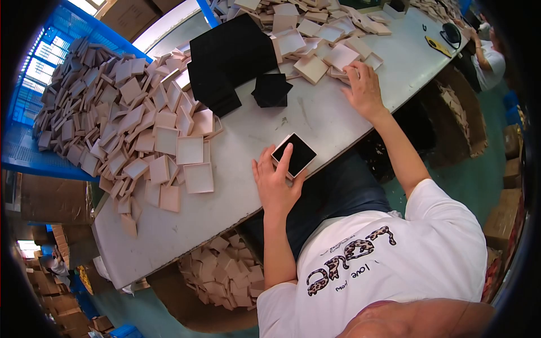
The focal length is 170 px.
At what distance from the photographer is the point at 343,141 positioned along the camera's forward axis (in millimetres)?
406

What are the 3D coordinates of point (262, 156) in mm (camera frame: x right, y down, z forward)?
(-19, -31, 400)

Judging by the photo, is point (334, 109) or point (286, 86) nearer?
point (286, 86)

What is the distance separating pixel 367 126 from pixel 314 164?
18.5 cm

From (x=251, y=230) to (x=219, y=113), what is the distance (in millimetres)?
416

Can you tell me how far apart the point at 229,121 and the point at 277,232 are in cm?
31.3

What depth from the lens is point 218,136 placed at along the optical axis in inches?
17.94

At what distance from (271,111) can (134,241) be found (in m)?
0.68

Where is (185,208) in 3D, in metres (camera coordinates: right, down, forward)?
(-0.241, 0.110, 0.444)

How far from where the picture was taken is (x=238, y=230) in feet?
2.05

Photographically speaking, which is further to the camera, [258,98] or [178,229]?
[178,229]

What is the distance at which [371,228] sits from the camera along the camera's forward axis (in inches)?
11.07

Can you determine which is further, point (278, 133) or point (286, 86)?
point (278, 133)

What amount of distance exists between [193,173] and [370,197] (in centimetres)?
50.0

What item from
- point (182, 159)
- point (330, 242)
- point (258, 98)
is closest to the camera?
point (330, 242)

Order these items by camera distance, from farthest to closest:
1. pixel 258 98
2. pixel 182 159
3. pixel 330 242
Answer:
pixel 182 159
pixel 258 98
pixel 330 242

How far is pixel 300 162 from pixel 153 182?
0.42 metres

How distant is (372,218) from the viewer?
1.110 feet

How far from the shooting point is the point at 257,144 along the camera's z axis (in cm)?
43.6

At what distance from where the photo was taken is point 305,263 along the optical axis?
0.33 meters

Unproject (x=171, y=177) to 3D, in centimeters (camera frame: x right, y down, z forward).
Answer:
(-28.3, 2.3, 43.7)

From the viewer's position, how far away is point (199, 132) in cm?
43.3

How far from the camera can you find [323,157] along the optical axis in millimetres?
407
